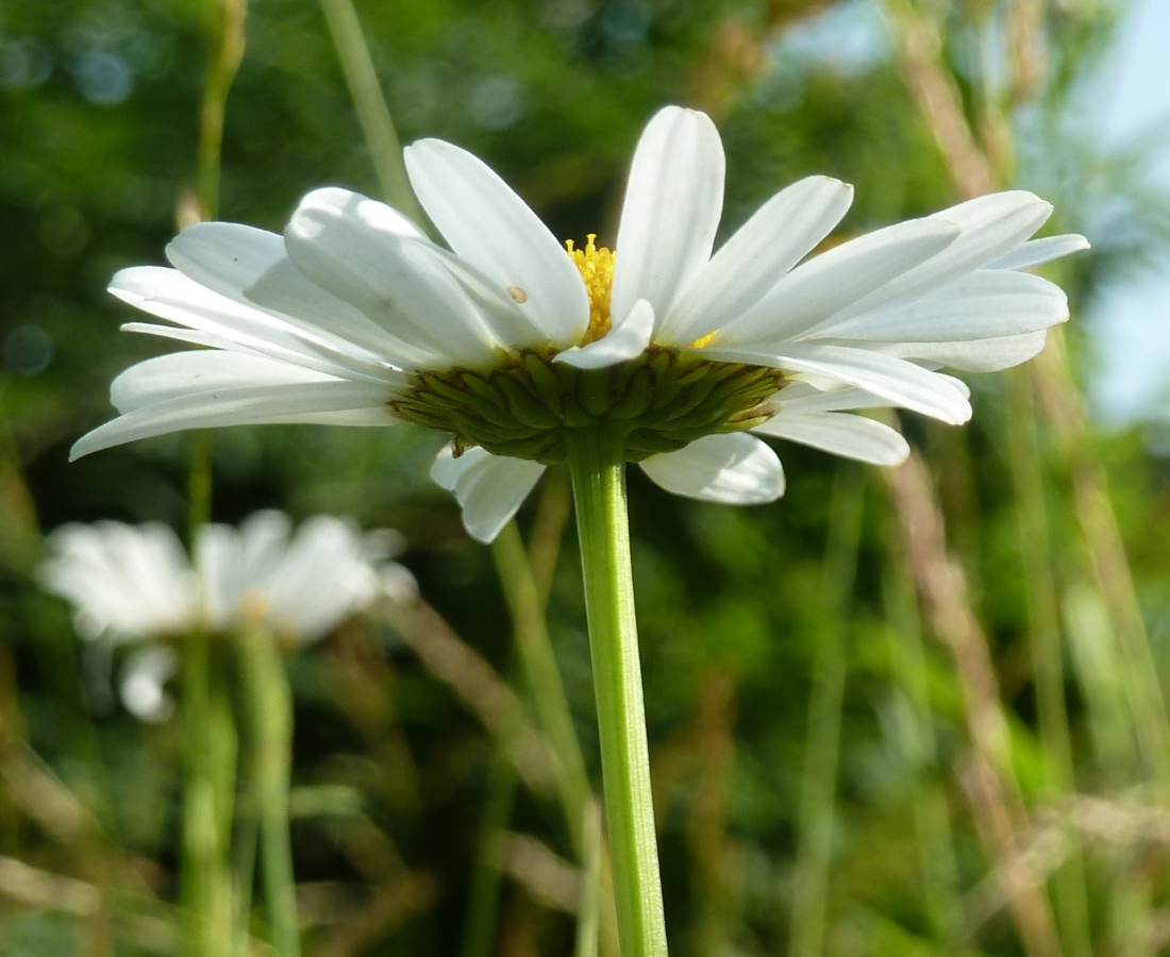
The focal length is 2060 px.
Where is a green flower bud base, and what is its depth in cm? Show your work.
Location: (588, 403)
Edge pixels: (393, 409), (782, 385)
Apparent size = √((782 − 393)² + (409 − 385)²) = 390 px
True size ≈ 1.9 cm
Depth = focal length × true size ÷ apparent size = 2060 × 1.9 ÷ 390 = 10.0 cm
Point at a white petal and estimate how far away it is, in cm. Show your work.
Location: (243, 410)
Edge pixels: (73, 443), (385, 395)
Apparent size = √((385 − 73)² + (443 − 395)²) = 316 px
True size ≈ 1.5 cm
Depth = focal length × true size ÷ apparent size = 2060 × 1.5 ÷ 316 = 9.8 cm
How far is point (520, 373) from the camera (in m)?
0.10
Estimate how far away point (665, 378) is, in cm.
10.1
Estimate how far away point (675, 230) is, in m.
0.10
